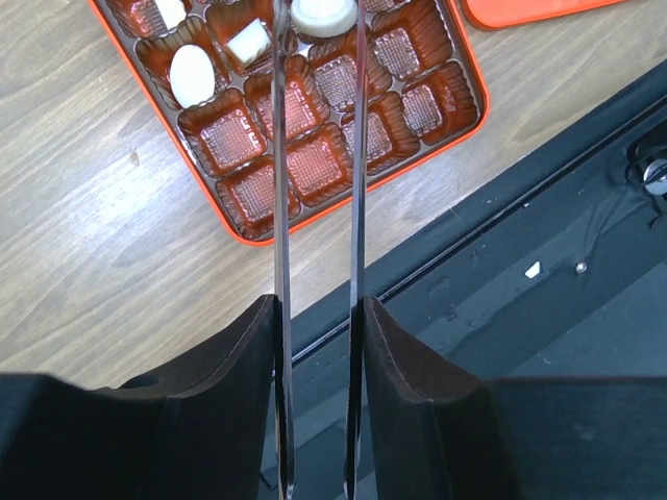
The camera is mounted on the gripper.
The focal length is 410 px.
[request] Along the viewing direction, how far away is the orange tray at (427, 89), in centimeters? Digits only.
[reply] 29.3
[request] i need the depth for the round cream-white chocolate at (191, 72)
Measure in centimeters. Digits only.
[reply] 25.7
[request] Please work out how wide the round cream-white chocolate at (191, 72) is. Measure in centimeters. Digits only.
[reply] 2.7
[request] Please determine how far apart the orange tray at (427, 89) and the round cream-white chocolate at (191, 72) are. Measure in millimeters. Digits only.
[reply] 162
